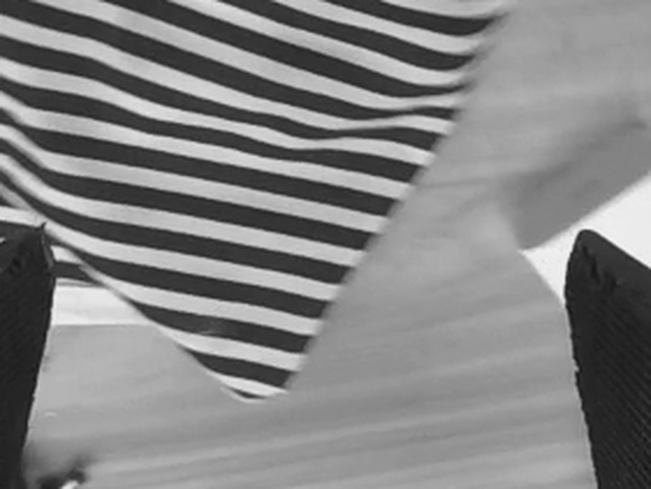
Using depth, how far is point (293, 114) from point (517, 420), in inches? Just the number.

4.6

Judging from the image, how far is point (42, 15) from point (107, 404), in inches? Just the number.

4.6

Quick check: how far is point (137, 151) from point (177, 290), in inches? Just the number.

1.4

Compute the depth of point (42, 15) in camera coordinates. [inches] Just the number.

8.9

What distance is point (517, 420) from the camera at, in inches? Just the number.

11.5

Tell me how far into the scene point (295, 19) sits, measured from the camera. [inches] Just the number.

8.8

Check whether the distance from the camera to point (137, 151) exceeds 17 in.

No.

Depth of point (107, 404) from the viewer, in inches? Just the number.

11.5

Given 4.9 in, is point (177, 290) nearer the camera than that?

No.

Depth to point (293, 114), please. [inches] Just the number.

9.3

